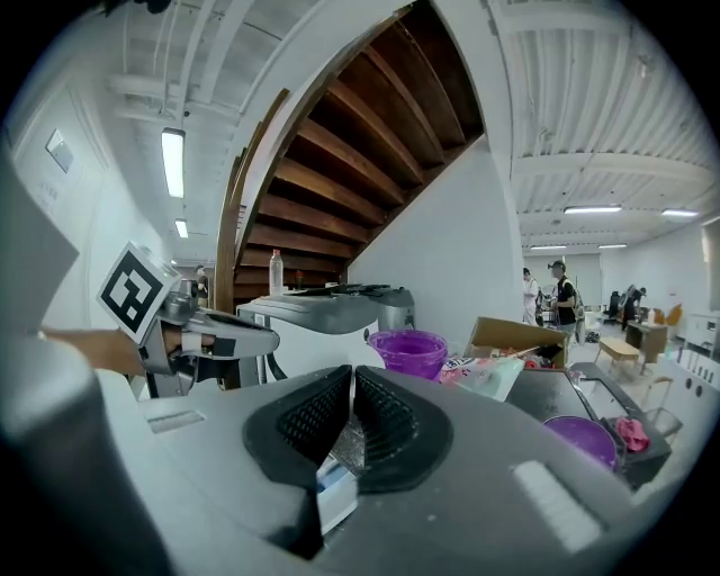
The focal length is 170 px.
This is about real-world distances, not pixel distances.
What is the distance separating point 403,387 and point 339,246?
1801mm

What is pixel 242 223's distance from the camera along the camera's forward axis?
3.500 ft

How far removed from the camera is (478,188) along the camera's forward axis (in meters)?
1.156

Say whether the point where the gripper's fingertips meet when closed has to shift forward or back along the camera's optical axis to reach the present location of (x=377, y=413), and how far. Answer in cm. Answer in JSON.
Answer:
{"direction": "back", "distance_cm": 3.4}

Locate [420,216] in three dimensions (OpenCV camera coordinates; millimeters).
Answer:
(587, -620, 1478)

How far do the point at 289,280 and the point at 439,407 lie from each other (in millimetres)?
1932

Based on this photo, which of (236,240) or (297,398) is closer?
(297,398)

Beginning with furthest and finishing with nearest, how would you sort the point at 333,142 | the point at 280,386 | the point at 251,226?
the point at 251,226 > the point at 333,142 > the point at 280,386

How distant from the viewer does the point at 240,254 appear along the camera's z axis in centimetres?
119.7

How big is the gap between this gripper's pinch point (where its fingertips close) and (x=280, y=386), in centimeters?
4.8

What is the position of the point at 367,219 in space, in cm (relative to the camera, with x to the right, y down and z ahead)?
(9.6, -60.2, 156.5)

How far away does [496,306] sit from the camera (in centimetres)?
114.0

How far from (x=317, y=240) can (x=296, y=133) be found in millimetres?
985

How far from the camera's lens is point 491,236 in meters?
1.144

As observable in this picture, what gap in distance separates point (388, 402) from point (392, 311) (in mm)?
1103

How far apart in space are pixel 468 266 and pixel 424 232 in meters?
0.490

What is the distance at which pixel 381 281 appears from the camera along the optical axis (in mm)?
1766

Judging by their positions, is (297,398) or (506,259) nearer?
(297,398)

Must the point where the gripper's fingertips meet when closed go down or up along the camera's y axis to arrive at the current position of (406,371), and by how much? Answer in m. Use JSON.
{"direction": "down", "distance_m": 0.093}

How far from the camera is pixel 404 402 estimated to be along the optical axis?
0.058 meters

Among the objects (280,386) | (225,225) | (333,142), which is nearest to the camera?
(280,386)

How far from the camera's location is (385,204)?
1.543m

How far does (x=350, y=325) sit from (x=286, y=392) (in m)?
0.552

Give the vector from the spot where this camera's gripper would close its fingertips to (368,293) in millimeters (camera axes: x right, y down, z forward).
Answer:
(86, 19, 1097)

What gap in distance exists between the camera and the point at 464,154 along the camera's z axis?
3.839 feet

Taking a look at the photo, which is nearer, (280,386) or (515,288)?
(280,386)

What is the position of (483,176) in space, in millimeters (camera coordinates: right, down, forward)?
(1076, -914, 1117)
